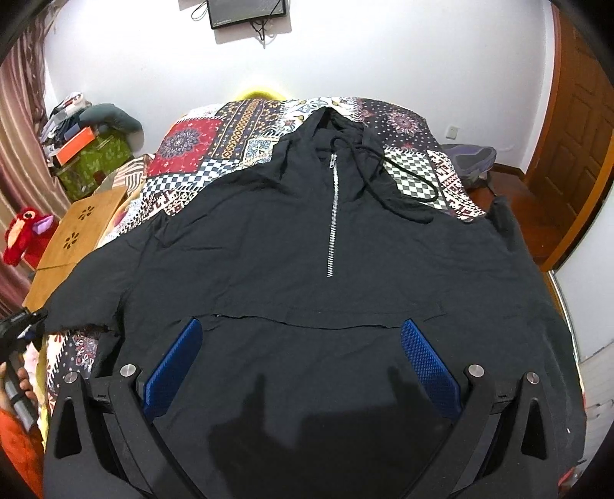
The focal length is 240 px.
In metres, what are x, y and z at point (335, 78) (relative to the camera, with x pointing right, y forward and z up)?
(0.202, 1.045, 0.977)

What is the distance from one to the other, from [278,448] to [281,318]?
125 millimetres

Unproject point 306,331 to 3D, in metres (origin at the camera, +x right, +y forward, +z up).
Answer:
(0.007, 0.218, -0.073)

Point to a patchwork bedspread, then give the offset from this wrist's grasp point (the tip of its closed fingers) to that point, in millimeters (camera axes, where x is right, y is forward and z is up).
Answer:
[215,153], offset (-196, 361, 271)

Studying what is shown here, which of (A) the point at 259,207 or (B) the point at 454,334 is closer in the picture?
(B) the point at 454,334

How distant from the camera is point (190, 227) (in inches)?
11.94

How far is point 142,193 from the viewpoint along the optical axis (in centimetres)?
45.5

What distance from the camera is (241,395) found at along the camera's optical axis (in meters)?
0.172

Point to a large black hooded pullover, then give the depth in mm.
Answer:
[307, 250], 283 mm

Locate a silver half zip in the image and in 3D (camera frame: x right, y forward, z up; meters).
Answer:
(334, 214), at (0.046, 0.315, 0.053)

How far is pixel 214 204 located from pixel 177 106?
1344mm

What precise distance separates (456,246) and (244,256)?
288 millimetres

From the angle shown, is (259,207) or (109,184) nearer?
(259,207)

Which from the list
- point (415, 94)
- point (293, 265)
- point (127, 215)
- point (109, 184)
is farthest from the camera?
point (415, 94)

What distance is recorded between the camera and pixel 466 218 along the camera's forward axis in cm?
35.4

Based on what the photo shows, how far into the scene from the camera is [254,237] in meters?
0.290

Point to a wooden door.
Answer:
(576, 153)

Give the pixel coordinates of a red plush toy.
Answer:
[23, 238]

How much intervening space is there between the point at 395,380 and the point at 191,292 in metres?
0.226

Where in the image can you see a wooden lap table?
[77,230]

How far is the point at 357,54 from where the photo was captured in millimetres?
912

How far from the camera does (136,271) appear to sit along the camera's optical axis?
0.877 feet

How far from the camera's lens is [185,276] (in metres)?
0.256
